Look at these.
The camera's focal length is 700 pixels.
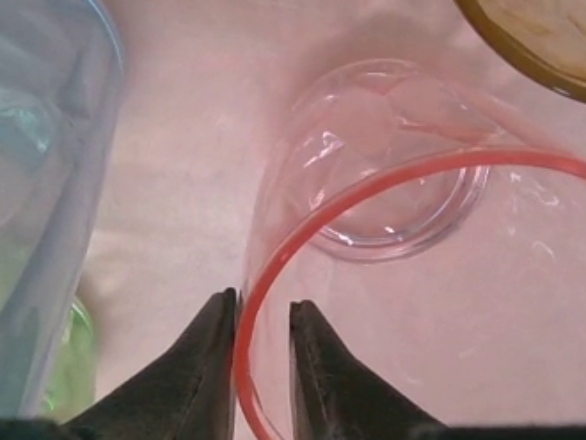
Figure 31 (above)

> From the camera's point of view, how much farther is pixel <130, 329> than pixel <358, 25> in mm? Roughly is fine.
Estimated 45 millimeters.
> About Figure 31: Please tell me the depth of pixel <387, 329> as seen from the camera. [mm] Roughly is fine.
235 millimeters, roughly.
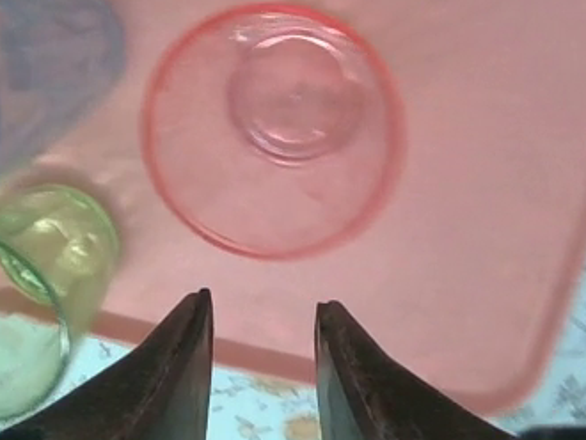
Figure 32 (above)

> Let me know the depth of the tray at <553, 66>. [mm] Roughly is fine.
Maybe 294 millimeters.
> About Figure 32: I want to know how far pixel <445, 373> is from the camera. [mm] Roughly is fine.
The depth is 346 millimeters.
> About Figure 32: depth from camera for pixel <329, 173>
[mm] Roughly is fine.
About 319 millimeters.
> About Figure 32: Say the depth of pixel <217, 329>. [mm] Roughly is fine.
Somewhere near 350 millimeters.
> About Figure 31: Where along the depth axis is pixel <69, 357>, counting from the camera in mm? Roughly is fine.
232 millimeters or so.
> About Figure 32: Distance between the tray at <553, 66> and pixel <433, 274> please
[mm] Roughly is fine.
Roughly 105 millimeters.
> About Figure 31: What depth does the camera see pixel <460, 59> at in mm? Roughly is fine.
Close to 194 millimeters.
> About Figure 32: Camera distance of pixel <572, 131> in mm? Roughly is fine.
That's 302 millimeters.
